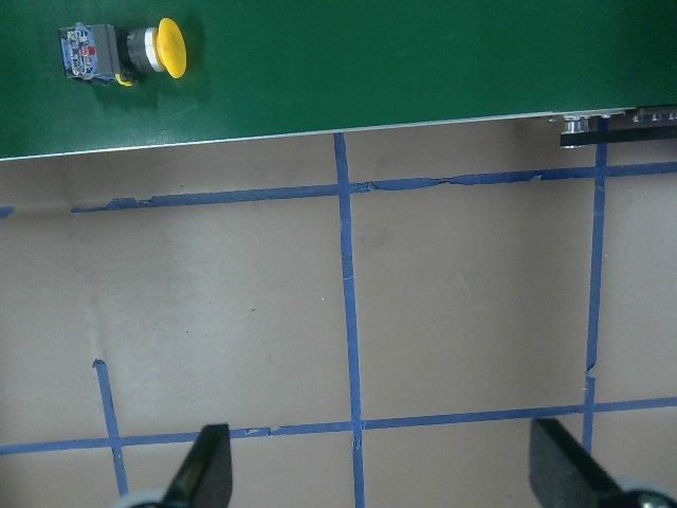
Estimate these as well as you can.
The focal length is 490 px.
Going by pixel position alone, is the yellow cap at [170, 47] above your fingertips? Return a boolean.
true
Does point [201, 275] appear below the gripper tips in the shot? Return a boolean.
false
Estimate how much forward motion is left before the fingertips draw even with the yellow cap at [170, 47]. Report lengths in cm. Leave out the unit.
20
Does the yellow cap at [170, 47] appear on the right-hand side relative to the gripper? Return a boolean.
false
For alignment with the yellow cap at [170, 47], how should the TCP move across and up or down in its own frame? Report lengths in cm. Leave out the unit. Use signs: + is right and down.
(-13, -18)
